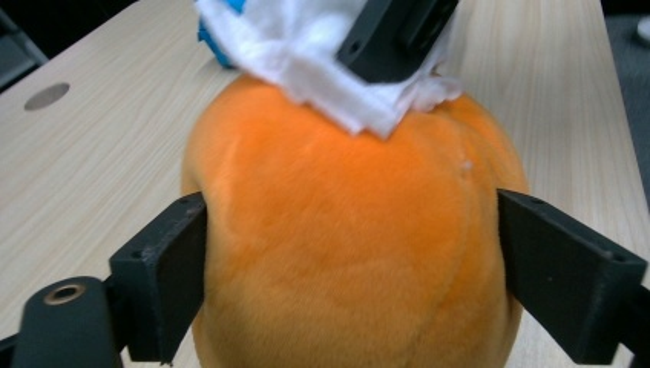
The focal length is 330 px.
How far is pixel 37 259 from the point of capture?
8.37 inches

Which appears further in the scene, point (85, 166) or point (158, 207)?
point (85, 166)

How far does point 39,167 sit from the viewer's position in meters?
0.279

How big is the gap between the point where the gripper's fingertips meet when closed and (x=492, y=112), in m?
0.154

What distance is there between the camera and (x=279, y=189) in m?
0.072

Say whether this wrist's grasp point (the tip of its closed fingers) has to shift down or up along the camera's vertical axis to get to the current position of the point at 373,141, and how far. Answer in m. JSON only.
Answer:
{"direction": "up", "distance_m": 0.018}

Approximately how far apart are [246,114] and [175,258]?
0.143 feet

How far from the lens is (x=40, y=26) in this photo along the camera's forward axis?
1.474 meters

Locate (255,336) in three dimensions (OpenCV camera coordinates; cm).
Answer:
(-1.4, 3.0, 6.5)

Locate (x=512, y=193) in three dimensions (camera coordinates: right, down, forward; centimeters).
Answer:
(4.8, 0.2, 8.6)

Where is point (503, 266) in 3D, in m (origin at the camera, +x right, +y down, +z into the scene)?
(0.043, 0.020, 0.080)

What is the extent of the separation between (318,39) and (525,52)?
233 millimetres

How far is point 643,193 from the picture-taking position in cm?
16.4

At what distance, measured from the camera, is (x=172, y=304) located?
66mm

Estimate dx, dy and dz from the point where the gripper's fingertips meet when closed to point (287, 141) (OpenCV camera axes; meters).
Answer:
(-0.019, -0.019, -0.026)

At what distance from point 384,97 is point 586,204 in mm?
144

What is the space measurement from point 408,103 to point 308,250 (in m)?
0.050

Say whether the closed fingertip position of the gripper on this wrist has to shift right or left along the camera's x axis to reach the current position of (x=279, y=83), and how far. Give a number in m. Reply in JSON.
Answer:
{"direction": "left", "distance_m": 0.022}

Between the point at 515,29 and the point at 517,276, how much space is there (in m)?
0.269

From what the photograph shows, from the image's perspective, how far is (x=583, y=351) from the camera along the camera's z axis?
0.216ft

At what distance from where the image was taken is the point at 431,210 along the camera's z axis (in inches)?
2.78

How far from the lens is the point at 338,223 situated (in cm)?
6.9

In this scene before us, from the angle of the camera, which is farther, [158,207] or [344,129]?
[158,207]

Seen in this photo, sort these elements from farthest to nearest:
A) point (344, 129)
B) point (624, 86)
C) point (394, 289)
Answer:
point (624, 86) > point (344, 129) > point (394, 289)

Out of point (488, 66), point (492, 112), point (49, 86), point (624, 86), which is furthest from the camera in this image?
point (624, 86)

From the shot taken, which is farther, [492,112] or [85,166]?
[85,166]
